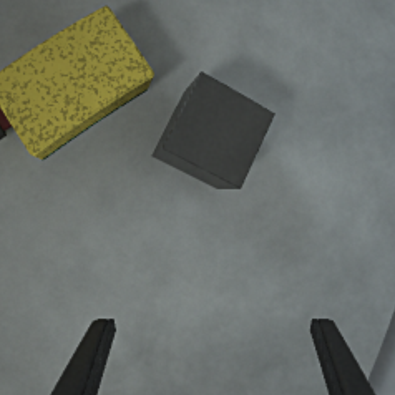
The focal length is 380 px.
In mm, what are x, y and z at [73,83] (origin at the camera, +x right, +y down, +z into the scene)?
(-78, -72, 226)

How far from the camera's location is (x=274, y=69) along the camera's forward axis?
0.979 feet

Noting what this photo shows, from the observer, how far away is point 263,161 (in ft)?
0.977

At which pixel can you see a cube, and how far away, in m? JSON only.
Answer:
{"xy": [214, 133], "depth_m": 0.231}

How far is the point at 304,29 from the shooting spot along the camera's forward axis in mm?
304

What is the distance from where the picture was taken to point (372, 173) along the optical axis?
32.4cm

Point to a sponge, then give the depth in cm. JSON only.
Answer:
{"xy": [70, 82], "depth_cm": 22.5}

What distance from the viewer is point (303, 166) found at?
0.306 metres

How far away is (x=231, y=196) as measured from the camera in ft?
0.959

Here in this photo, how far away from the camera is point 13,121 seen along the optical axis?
21.7 cm

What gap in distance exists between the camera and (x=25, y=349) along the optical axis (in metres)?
0.257
